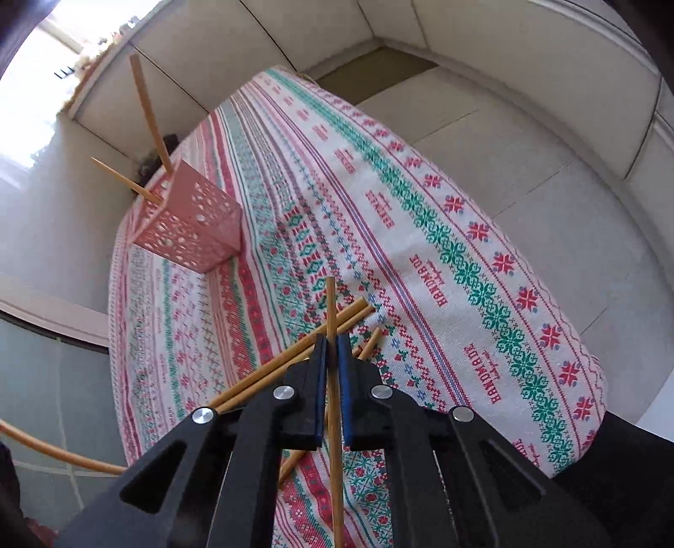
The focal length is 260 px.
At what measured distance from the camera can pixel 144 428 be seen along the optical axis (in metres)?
0.25

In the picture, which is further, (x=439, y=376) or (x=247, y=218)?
(x=247, y=218)

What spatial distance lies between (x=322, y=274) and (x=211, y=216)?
127 millimetres

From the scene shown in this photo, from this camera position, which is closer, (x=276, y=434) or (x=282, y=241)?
(x=276, y=434)

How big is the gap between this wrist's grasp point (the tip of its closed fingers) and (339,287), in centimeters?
6.7

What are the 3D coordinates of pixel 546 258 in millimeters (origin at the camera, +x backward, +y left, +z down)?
(-374, -414, -41)

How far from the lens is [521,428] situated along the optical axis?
10.3cm

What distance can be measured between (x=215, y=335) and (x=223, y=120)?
0.43 meters

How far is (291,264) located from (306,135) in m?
0.17

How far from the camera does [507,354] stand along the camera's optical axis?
0.404 feet

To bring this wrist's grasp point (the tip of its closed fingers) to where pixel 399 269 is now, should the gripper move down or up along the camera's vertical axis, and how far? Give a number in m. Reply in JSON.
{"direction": "up", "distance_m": 0.044}

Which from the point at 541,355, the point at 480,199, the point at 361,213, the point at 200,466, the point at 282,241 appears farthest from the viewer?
the point at 480,199

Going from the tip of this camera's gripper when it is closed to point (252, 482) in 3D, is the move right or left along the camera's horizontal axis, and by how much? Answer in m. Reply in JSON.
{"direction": "left", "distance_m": 0.019}

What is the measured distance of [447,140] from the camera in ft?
1.79

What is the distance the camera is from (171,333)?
274mm

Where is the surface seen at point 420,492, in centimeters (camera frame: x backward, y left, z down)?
(-4.0, -1.9, 4.6)

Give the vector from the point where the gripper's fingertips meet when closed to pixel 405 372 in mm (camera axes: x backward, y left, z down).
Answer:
(-21, -44, 21)

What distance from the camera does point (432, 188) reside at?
18.1 centimetres

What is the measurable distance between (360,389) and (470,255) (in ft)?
0.39

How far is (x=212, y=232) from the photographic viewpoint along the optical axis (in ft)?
0.73

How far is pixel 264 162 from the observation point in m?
0.30

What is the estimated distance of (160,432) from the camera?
233 mm

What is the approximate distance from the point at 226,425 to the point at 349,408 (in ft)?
0.13

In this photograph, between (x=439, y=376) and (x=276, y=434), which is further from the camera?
(x=439, y=376)

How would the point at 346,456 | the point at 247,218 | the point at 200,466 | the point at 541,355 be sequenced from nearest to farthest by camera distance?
the point at 200,466
the point at 541,355
the point at 346,456
the point at 247,218

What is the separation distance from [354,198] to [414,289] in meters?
0.10

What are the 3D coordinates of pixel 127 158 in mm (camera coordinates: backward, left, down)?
(-793, 915, -542)
